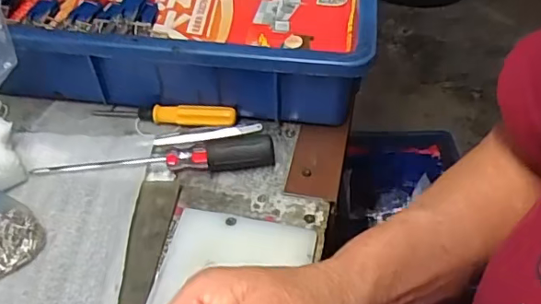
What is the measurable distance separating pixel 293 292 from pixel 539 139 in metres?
0.14

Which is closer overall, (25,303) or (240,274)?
(240,274)

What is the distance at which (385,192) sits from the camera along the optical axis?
116.6 centimetres

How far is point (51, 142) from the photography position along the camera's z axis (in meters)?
0.41

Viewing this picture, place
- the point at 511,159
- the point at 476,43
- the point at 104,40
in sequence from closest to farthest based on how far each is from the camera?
the point at 511,159 → the point at 104,40 → the point at 476,43

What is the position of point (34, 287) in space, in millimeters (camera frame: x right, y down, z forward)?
(-145, 83, 313)

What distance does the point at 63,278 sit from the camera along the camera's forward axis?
0.32 m

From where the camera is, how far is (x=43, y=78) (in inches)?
16.69

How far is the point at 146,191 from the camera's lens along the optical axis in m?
0.37

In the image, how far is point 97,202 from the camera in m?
0.35

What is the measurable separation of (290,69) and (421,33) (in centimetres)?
160.1

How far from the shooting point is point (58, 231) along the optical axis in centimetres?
34.0

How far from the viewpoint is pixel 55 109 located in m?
0.44

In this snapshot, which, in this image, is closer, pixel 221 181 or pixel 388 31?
pixel 221 181

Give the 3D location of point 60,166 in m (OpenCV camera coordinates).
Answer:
(-0.155, 0.011, 0.377)

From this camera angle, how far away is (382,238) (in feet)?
0.83

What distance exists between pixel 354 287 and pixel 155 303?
12.9 centimetres

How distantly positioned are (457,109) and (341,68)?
1235 millimetres

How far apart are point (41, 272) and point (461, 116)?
135.7 centimetres

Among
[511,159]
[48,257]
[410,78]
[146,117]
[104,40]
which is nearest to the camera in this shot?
[511,159]

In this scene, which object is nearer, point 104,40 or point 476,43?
point 104,40

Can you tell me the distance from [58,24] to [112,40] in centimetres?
18.0

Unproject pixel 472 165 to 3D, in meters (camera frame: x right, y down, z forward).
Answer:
(0.118, 0.008, 0.299)
